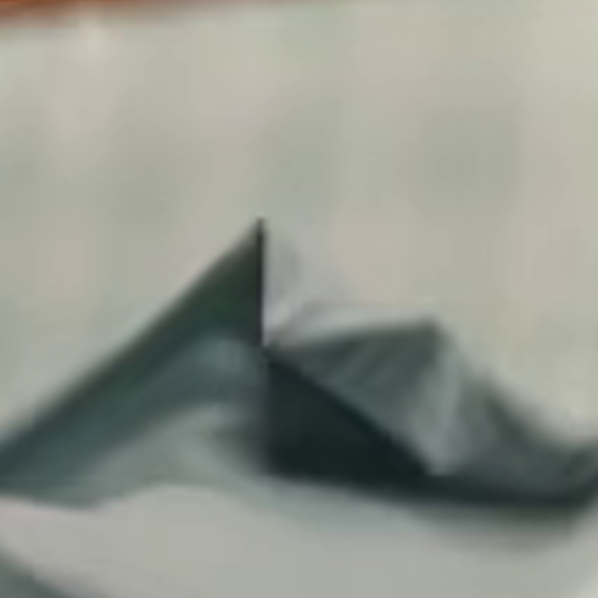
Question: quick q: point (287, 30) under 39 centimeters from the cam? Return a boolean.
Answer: false

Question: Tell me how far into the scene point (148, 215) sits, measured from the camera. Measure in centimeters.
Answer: 58

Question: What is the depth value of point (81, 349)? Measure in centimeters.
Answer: 59

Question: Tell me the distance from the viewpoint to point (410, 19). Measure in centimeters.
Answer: 55

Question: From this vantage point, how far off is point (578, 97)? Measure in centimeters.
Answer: 51

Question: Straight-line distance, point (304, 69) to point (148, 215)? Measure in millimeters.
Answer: 94

